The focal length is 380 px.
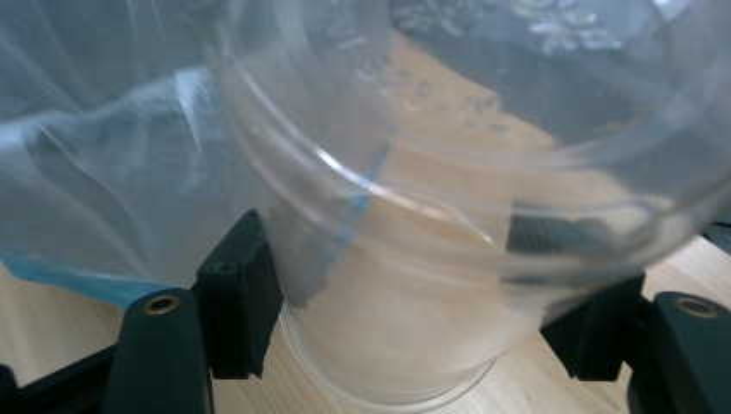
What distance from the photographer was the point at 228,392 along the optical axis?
1.019 feet

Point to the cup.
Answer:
(449, 214)

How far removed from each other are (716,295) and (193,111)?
0.472m

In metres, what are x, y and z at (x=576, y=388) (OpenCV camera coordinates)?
(0.177, 0.153, 0.311)

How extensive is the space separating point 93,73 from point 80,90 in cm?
1.6

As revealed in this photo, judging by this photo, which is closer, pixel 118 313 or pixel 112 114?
pixel 112 114

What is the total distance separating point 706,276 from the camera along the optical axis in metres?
0.366

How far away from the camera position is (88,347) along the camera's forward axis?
328mm

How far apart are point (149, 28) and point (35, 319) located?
0.282 metres

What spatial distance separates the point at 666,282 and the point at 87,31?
1.758 ft

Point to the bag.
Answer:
[111, 156]

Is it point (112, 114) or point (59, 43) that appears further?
point (59, 43)

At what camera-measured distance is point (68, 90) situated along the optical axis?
0.871ft

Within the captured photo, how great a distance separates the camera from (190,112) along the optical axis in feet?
0.359

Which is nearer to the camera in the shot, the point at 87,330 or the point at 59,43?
the point at 59,43

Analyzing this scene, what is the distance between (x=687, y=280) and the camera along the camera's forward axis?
0.364 metres

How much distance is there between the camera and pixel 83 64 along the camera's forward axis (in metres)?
0.269

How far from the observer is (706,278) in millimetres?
365

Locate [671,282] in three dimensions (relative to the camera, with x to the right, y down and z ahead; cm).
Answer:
(29.9, 7.4, 36.3)
